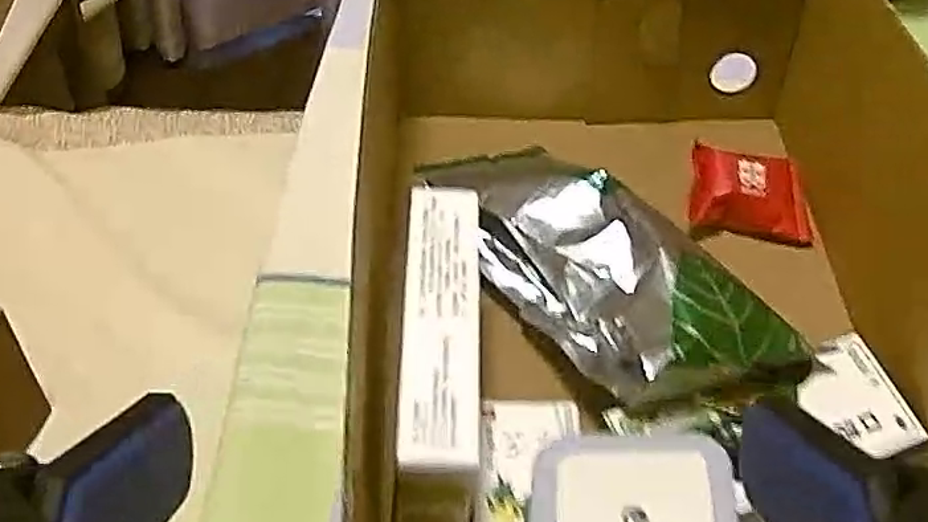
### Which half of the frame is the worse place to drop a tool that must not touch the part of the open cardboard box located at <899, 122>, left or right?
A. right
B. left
A

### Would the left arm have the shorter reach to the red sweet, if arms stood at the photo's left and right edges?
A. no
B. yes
A

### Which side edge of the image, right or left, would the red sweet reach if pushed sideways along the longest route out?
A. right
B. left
B

